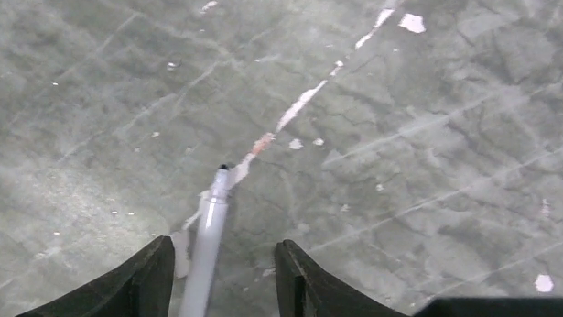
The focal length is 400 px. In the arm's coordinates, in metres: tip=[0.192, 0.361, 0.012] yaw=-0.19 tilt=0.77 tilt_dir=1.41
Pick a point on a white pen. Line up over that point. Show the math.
White pen: at (199, 283)
Where the gripper would land: (225, 246)
Error right in the image ≈ -0.010 m
Error up in the image ≈ -0.015 m
Image right, in the arm's axes = (cos(yaw), sin(yaw)) = (cos(-0.19), sin(-0.19)) = (0.982, -0.189)
Image up, in the arm's axes = (-sin(yaw), cos(yaw)) = (0.189, 0.982)
Move = error right × image right + error up × image up = -0.010 × (0.982, -0.189) + (-0.015) × (0.189, 0.982) = (-0.013, -0.013) m
Target = tip + move = (0.192, 0.361) + (-0.013, -0.013) = (0.179, 0.348) m
Distance to move = √((-0.013)² + (-0.013)²) = 0.018 m
Already lined up (within 0.02 m)? 0.018 < 0.02, so yes
